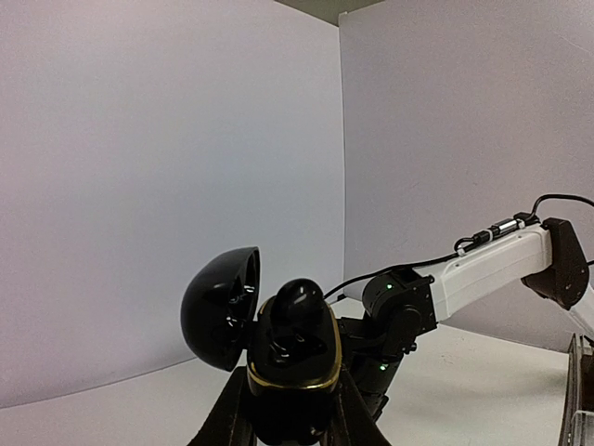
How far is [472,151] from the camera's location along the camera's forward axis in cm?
70.2

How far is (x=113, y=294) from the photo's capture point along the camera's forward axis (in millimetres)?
542

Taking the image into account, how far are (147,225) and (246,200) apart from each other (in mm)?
249

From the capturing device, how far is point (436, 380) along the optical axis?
0.527 metres

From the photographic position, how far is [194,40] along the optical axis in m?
0.604

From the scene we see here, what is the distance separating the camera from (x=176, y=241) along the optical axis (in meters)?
0.632

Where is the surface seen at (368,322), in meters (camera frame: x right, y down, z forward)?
(0.091, 0.120, 0.340)

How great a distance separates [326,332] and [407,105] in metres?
0.881

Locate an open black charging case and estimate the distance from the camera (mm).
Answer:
[292, 357], 74 mm

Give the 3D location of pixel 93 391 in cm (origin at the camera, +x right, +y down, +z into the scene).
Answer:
(-38.5, 34.3, 47.8)

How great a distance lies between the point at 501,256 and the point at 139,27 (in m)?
0.723

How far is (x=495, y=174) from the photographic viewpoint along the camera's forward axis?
2.182ft

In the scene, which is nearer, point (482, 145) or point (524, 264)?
point (524, 264)

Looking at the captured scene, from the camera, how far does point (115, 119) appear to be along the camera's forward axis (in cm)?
51.7

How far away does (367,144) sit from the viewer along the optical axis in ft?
3.087

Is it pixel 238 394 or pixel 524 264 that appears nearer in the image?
pixel 238 394

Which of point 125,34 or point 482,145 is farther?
point 482,145

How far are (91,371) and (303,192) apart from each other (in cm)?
69.5
